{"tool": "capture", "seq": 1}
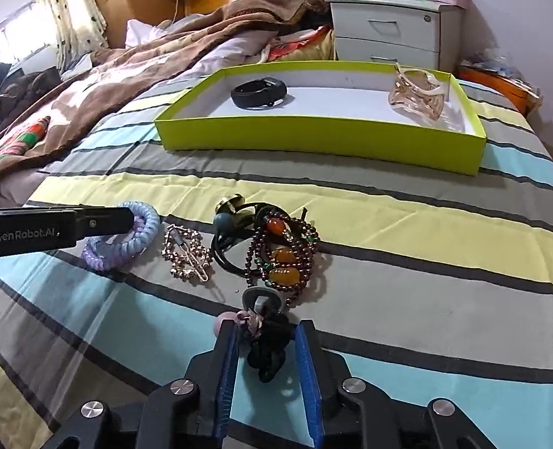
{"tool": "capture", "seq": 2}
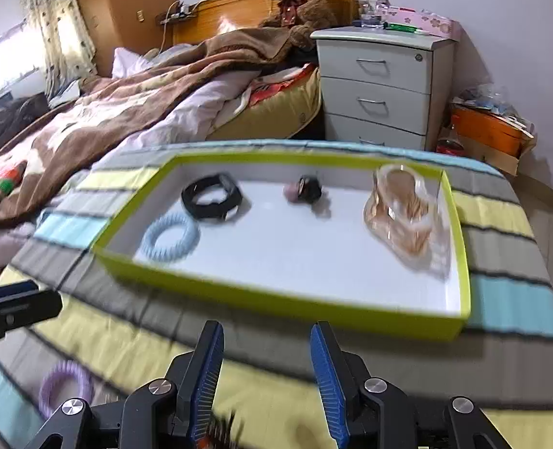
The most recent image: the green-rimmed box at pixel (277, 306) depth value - 17 cm.
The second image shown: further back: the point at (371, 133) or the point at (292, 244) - The point at (371, 133).
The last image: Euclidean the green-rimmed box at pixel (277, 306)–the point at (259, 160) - 16 cm.
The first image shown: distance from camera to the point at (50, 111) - 85 cm.
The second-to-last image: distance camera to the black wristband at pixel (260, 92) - 29 cm.
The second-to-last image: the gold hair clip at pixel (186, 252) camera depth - 18 cm.
